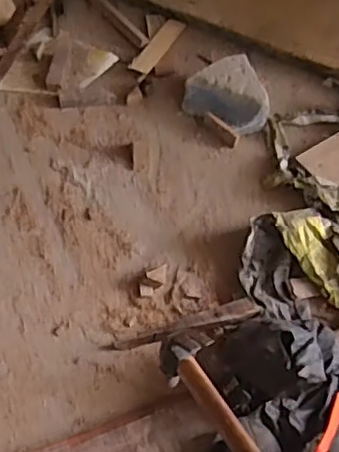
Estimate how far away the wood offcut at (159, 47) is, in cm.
117.4
